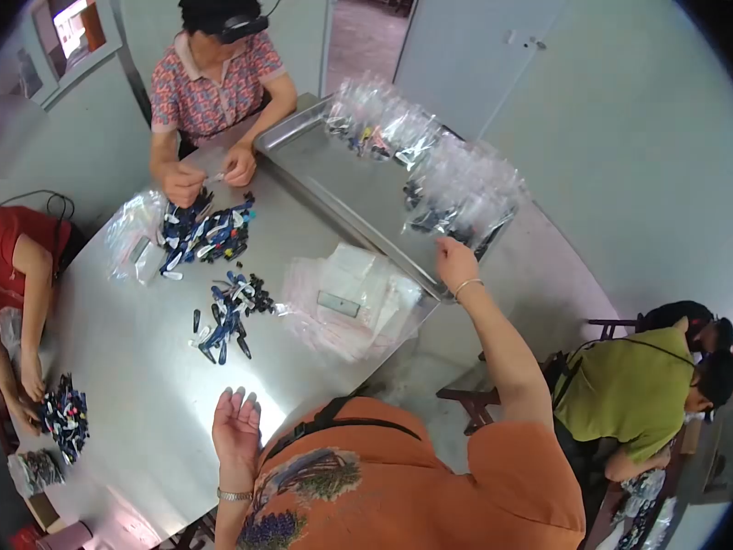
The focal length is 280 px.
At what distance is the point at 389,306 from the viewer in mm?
510

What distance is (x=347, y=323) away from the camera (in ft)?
1.608

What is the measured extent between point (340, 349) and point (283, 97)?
25.29 inches

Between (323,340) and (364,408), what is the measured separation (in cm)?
14.4

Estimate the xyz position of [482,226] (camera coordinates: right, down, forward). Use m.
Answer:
(0.264, -0.111, 0.596)

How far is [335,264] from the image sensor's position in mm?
529

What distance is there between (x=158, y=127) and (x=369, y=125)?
1.834 ft

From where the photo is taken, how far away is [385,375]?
1.215 meters

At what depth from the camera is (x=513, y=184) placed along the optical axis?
23.74 inches

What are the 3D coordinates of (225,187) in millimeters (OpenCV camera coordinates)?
(-333, -212, 585)

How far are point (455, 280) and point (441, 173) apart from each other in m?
0.278

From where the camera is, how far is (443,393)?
3.960ft

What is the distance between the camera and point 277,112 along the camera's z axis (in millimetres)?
604

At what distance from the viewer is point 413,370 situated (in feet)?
4.129

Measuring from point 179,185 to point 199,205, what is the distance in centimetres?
12.2

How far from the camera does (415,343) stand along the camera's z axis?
132.7 centimetres

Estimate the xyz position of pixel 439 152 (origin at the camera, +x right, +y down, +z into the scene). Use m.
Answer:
(0.177, -0.296, 0.617)
